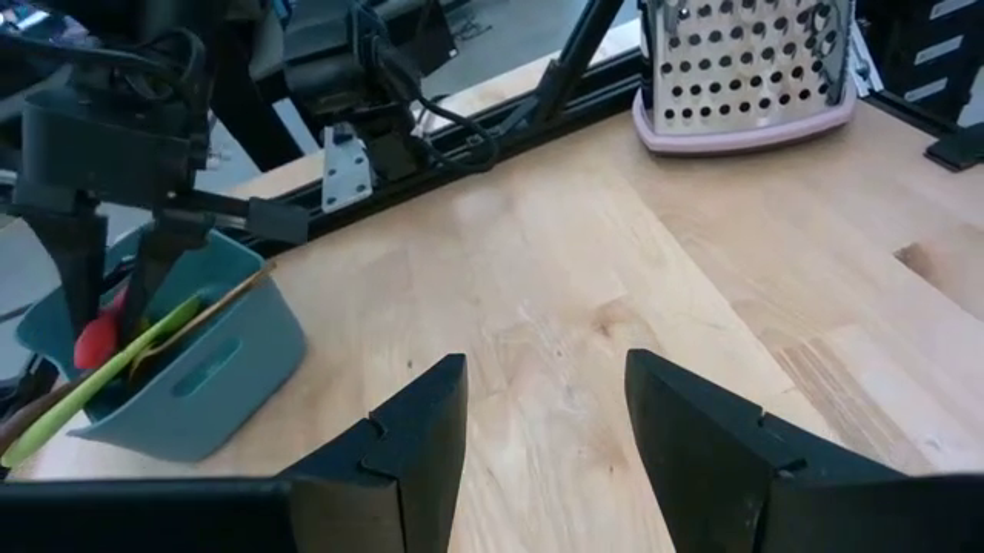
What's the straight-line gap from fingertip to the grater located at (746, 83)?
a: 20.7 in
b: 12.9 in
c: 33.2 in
b
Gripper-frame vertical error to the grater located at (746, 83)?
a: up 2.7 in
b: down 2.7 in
a
